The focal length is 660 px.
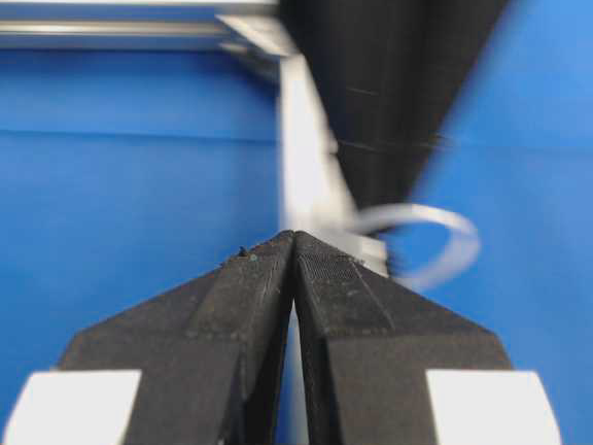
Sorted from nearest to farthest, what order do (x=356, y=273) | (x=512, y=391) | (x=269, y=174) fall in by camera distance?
(x=512, y=391) → (x=356, y=273) → (x=269, y=174)

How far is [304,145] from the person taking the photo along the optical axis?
264 millimetres

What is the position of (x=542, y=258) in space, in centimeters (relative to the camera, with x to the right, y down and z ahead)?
(10.0, 1.4, 26.8)

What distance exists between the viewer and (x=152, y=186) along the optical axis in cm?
27.0

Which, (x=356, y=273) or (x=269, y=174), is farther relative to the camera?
(x=269, y=174)

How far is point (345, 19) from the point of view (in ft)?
0.507

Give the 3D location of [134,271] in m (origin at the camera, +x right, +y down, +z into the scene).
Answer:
(-0.061, 0.018, 0.246)

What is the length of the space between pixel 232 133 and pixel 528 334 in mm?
148

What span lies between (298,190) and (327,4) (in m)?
0.106

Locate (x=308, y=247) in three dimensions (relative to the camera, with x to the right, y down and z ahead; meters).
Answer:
(0.002, 0.005, 0.137)

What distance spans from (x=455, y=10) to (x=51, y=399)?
0.124 metres

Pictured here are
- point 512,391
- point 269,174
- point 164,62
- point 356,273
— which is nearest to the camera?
point 512,391

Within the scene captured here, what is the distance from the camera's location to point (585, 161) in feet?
0.993

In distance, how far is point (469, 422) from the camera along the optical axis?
2.52 inches

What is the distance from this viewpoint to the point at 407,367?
0.071m

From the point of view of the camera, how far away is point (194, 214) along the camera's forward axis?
0.865ft

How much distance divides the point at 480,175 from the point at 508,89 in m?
0.062

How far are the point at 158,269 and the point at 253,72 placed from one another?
0.380 ft

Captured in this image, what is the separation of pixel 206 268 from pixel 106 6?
0.445 ft

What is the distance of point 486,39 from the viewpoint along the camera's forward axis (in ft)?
0.510

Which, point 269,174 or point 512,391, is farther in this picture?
point 269,174

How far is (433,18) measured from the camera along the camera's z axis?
15.6 cm

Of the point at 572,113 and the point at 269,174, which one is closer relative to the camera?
the point at 269,174
